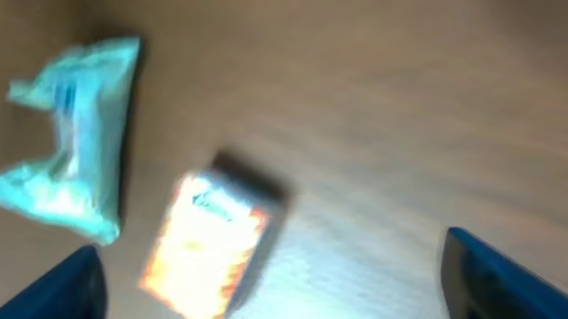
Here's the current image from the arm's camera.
**Question:** wondering how long the orange pack at (217, 221) is
Round it. Tell me briefly.
**Answer:** The estimated length of the orange pack at (217, 221) is 0.08 m.

**Question:** What's the distance from my viewpoint to the orange pack at (217, 221)? Round it. Tell me briefly.
**Answer:** The orange pack at (217, 221) sits 0.25 m from the camera.

